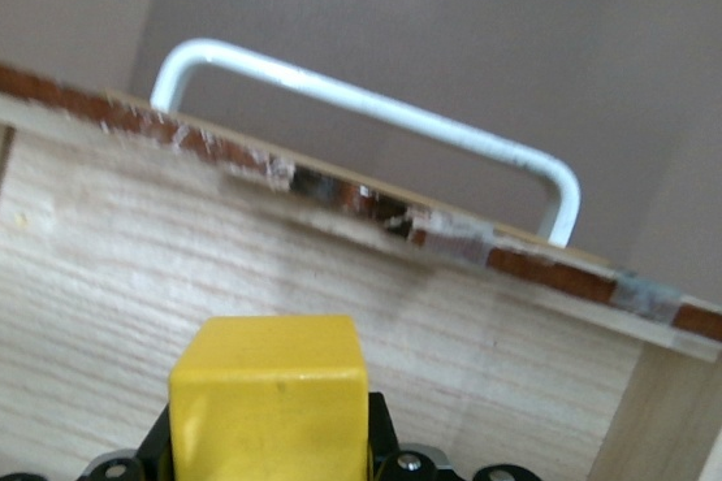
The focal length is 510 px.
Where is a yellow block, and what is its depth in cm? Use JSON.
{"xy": [269, 414], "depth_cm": 12.1}
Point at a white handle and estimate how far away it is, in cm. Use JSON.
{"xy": [194, 53], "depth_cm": 18.4}
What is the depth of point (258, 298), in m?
0.226
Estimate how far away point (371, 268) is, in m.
0.224
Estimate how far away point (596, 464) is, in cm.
23.2
